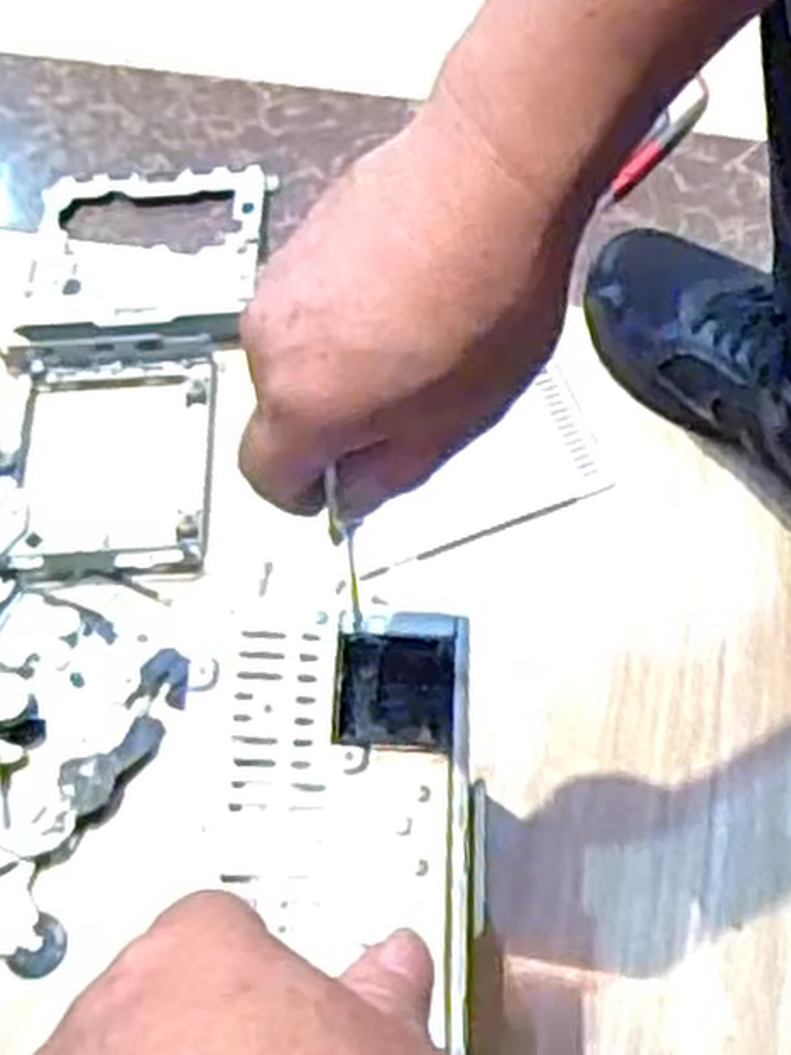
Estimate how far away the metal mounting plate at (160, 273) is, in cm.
80.6
